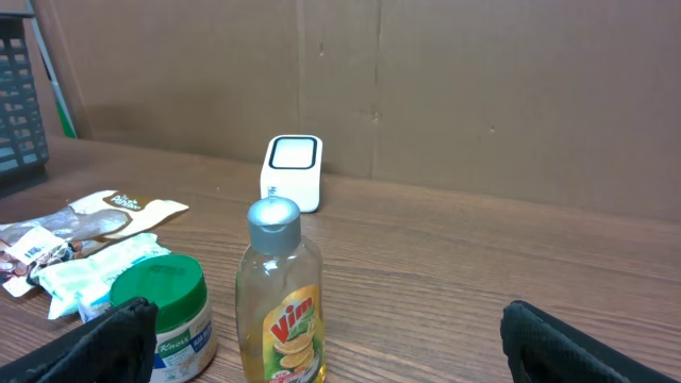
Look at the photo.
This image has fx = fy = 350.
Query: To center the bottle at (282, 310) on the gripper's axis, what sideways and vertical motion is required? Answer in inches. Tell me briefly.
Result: Move 1.3 in to the left and 3.3 in down.
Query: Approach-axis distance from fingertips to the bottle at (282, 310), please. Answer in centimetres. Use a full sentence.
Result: The forward distance from the fingertips along the tool axis to the bottle at (282, 310) is 8.9 cm.
